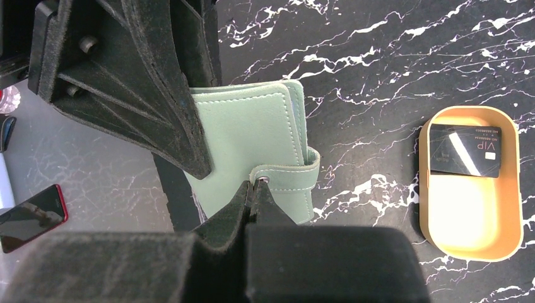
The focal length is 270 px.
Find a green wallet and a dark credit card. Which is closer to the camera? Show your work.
Green wallet: pixel (251, 113), depth ≈ 12.3 cm
Dark credit card: pixel (465, 146), depth ≈ 35.5 cm
Depths: 12.3 < 35.5
Closer: green wallet
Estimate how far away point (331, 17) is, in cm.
44.1
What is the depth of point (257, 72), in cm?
45.5
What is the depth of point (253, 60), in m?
0.46
